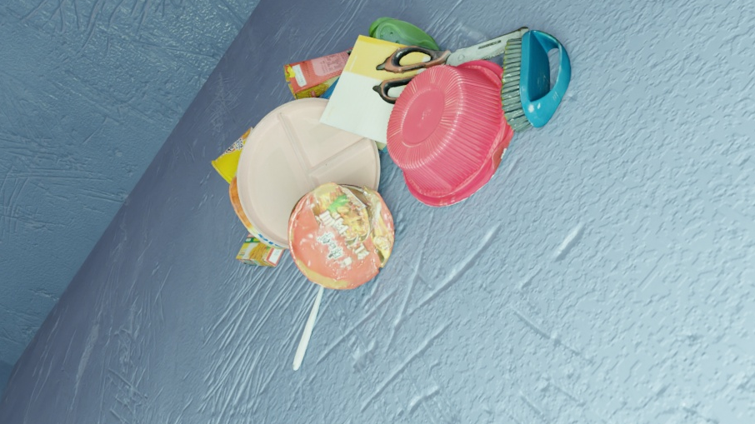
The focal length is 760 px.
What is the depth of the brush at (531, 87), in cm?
85.2
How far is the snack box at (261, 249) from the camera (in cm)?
137.0
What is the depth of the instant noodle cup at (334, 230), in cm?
101.0
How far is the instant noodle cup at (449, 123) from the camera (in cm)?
92.7
